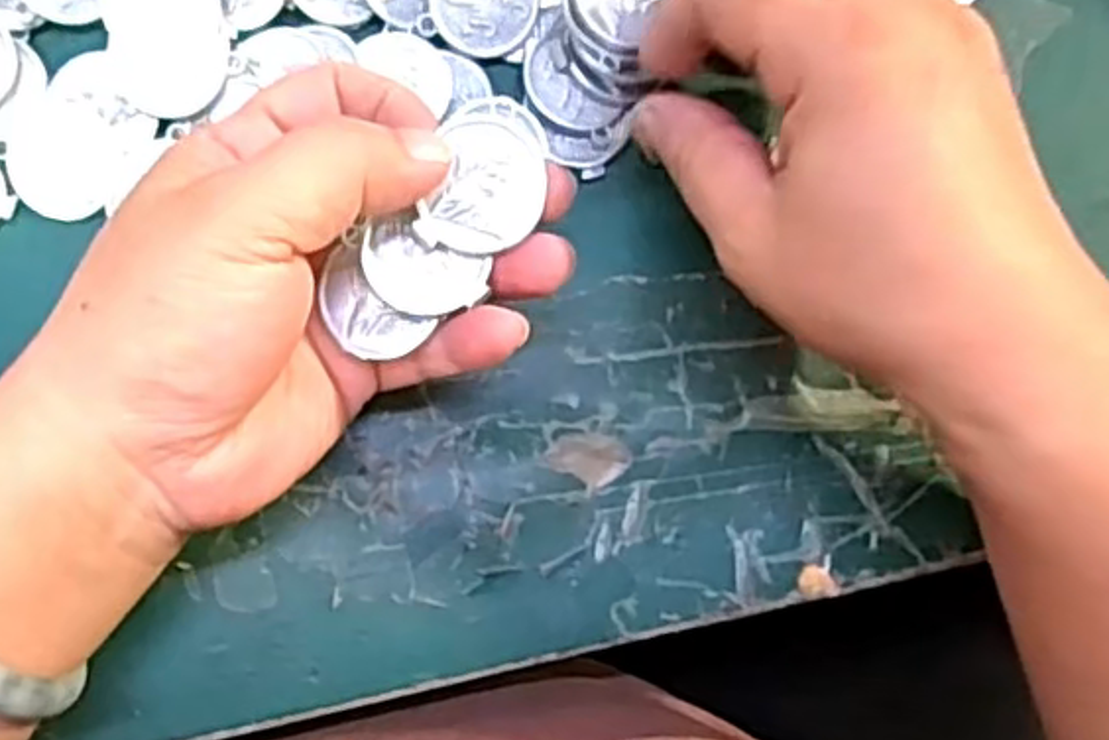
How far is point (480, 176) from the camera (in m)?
0.245
